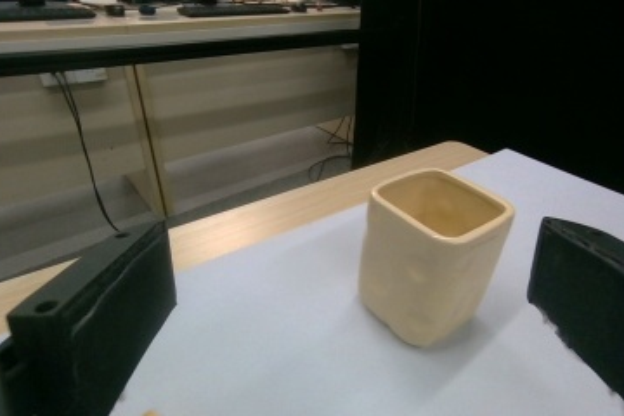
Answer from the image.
Question: Width of the cream square cup at (439, 221) please. In cm, please.
Answer: 10 cm

Question: Camera distance of the cream square cup at (439, 221)? In cm, please.
Answer: 32 cm

